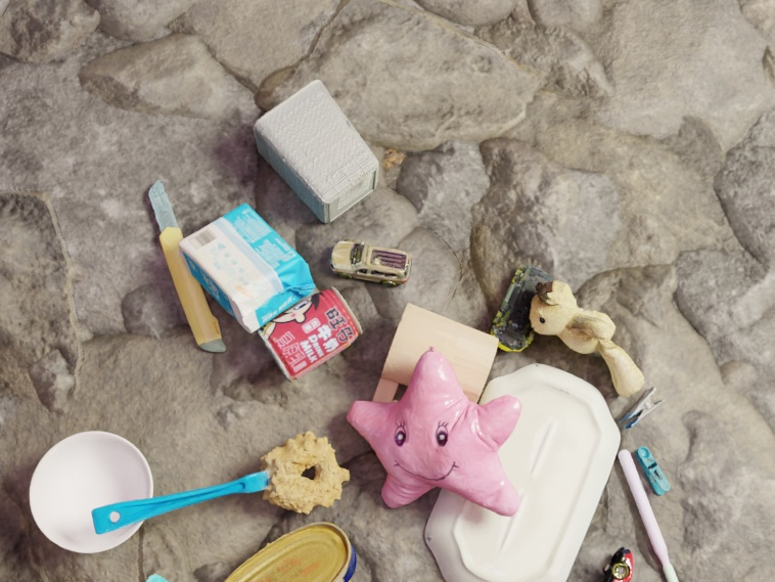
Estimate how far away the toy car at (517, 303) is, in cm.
102.8
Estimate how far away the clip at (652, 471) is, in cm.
100.7
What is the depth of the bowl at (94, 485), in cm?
94.5
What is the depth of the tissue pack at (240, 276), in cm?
98.4
